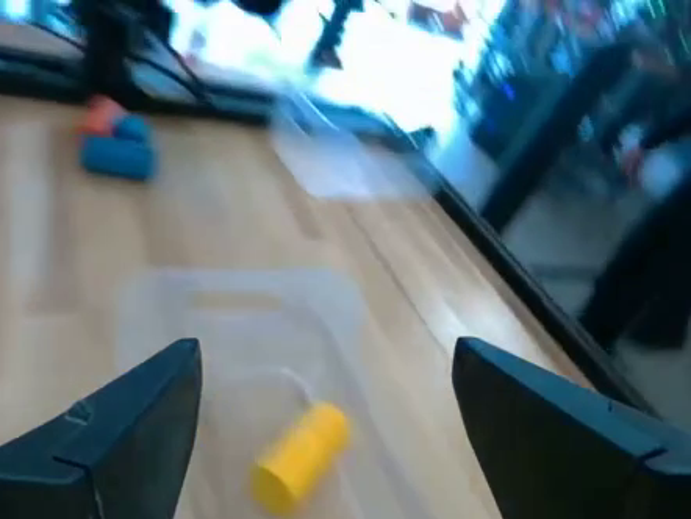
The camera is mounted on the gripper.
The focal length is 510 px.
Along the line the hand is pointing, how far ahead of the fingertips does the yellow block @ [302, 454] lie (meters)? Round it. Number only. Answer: 0.12
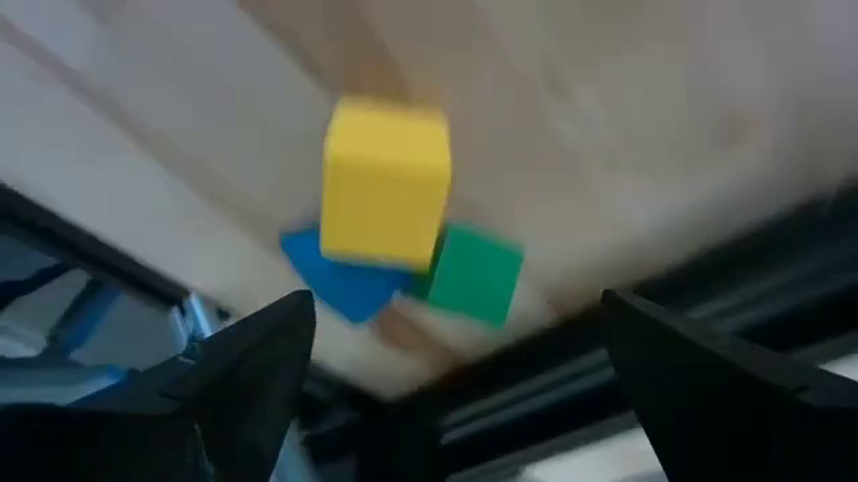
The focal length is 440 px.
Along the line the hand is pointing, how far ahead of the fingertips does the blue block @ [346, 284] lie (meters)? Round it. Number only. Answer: 0.04
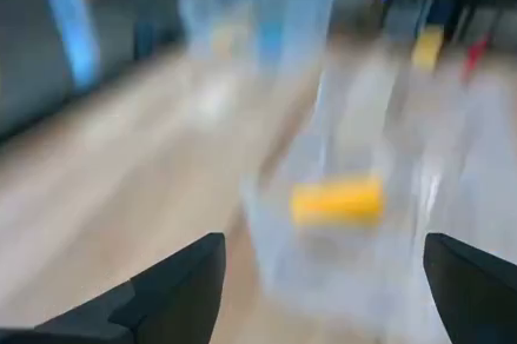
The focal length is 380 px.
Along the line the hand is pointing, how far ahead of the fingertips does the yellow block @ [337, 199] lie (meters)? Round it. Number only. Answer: 0.14
